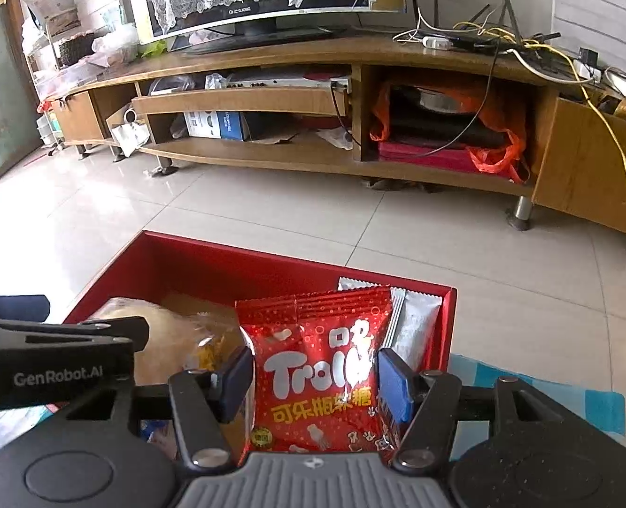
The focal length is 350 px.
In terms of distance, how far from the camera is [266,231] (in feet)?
2.752

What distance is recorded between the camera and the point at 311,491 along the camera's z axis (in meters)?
0.047

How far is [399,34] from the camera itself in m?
0.760

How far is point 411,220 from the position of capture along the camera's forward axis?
2.681ft

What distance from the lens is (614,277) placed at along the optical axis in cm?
61.0

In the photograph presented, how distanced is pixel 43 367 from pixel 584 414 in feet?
1.126

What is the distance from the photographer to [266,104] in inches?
29.18

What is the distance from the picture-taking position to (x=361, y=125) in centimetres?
72.6

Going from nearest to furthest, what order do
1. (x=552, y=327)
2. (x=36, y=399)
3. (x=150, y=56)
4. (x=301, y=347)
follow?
(x=36, y=399) → (x=301, y=347) → (x=552, y=327) → (x=150, y=56)

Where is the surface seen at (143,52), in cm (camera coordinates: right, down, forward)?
(-72.7, -88.6, 120.7)

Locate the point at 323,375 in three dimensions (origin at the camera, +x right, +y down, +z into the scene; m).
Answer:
(0.004, 0.050, 0.138)

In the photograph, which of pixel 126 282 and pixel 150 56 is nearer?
pixel 126 282

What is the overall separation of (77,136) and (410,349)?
1728mm

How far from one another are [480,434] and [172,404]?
22.8 cm

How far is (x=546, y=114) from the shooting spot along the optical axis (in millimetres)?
552

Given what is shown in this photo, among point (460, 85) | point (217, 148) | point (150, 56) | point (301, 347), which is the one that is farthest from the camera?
point (150, 56)

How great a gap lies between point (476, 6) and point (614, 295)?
0.825 m

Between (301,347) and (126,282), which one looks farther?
(126,282)

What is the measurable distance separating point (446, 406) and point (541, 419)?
2.5 centimetres

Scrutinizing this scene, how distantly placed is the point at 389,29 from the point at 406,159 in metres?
0.445

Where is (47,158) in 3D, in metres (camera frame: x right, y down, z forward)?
(-1.674, -0.634, 1.686)

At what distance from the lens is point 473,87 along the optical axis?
0.626m

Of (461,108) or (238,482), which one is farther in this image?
(461,108)
